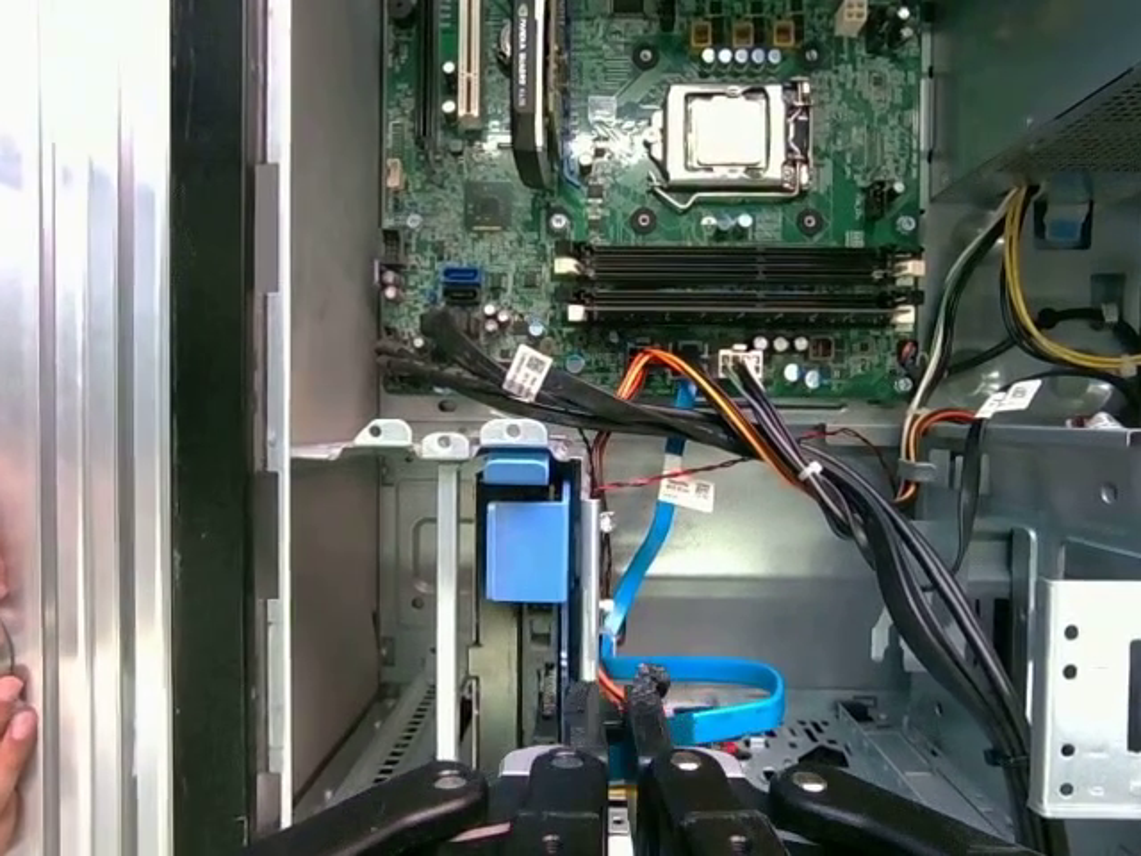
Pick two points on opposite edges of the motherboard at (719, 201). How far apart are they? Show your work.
Physical size ≈ 24.3 cm
Opposite edges: (382, 201), (919, 201)
Size in the image = 919 − 382 = 537 px
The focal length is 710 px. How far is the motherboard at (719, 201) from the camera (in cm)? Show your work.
Depth = focal length × physical size ÷ size in the image = 710 × 24.3 ÷ 537 = 32.1 cm
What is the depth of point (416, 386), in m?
0.320
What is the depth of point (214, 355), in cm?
16.8
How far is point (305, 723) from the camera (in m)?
0.236
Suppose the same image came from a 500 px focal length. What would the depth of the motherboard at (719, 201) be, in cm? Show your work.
Depth = focal length × physical size ÷ size in the image = 500 × 24.3 ÷ 537 = 22.6 cm
